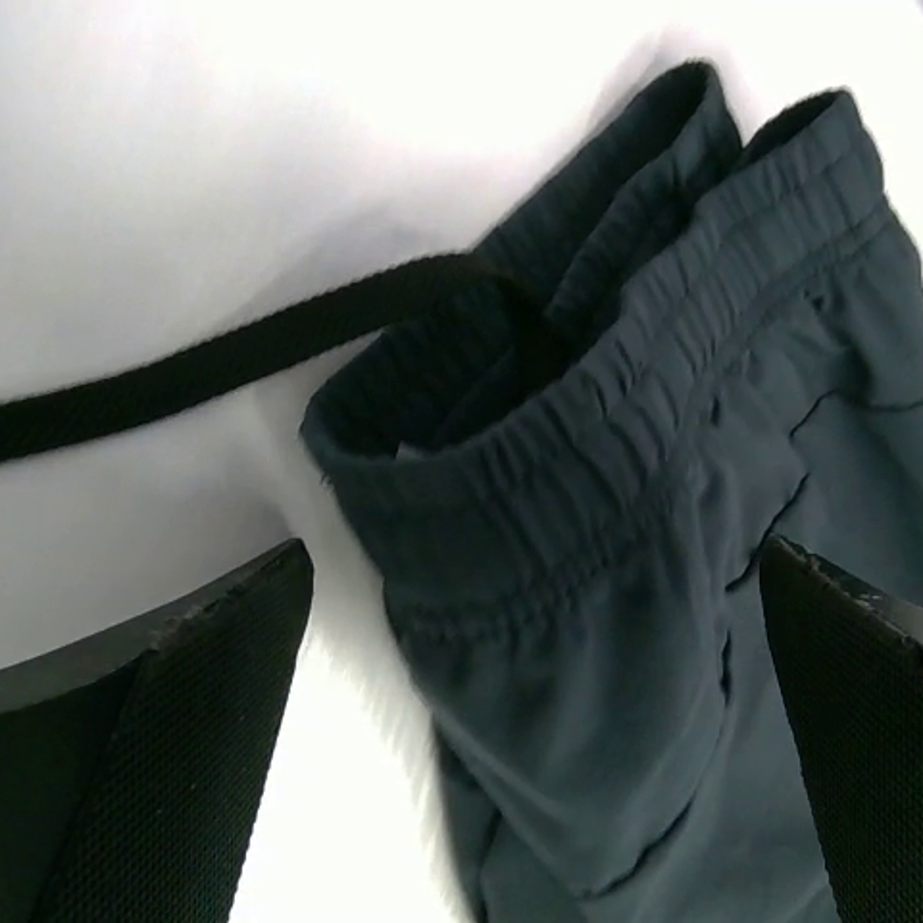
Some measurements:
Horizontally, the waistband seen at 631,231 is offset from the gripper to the right.
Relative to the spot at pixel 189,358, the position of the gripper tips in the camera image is lower.
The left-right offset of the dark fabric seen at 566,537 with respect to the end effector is 0.006 m to the right.
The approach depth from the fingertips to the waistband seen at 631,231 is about 0.074 m.
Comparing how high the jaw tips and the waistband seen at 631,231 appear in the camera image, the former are lower.
